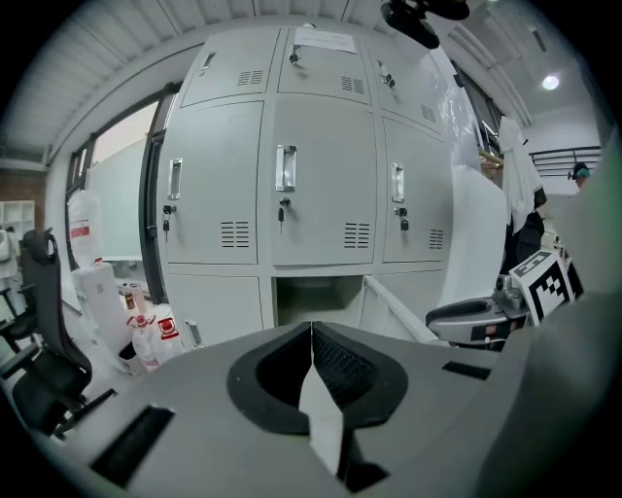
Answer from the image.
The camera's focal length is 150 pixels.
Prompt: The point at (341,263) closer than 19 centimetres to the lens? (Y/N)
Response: N

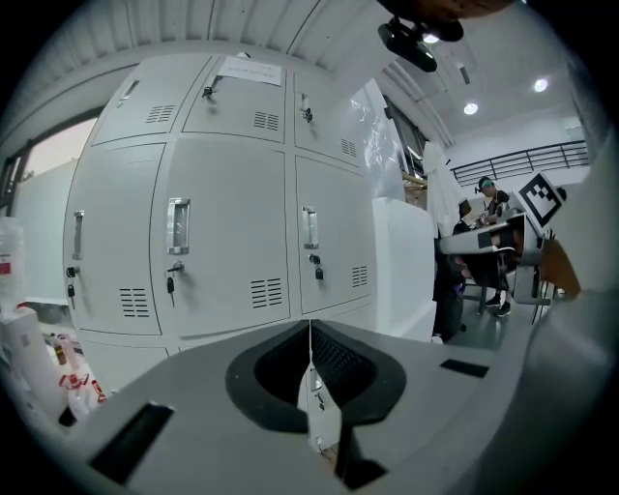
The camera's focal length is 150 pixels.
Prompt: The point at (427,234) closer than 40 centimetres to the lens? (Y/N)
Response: N

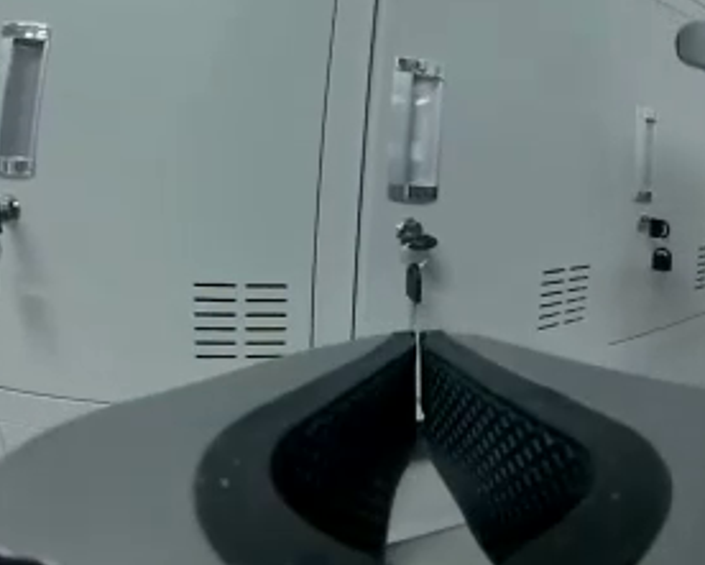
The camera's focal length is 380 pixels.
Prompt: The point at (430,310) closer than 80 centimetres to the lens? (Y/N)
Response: Y

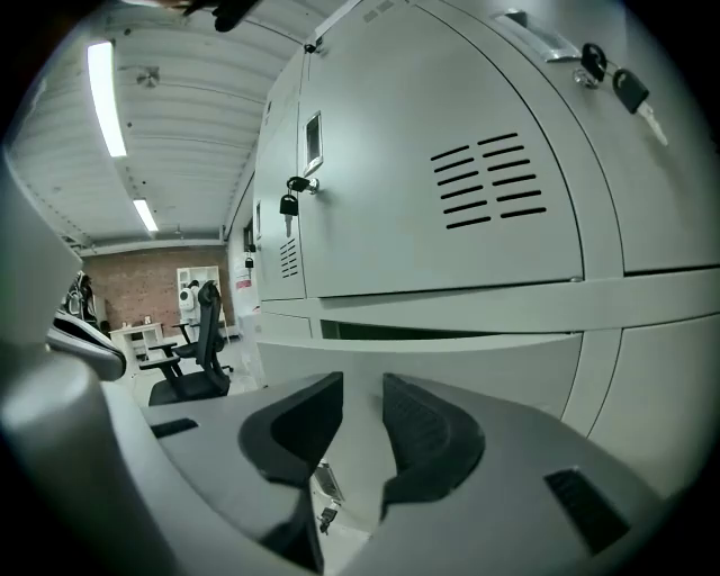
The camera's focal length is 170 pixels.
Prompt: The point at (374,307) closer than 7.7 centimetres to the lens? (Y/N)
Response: N

